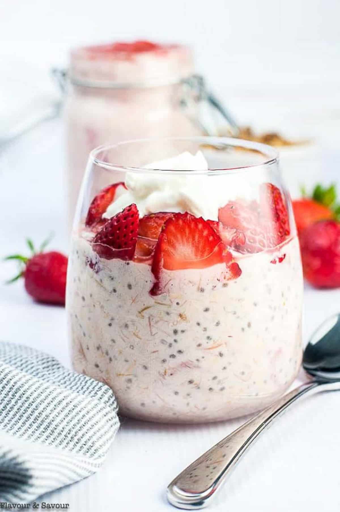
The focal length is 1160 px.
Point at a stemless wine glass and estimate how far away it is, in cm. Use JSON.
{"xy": [185, 278], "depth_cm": 43.8}
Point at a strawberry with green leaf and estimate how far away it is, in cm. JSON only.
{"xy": [42, 273], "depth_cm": 58.9}
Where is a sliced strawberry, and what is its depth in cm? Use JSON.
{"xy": [187, 247], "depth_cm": 43.5}
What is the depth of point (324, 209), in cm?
66.5
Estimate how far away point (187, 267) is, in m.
0.438
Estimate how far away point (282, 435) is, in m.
0.458
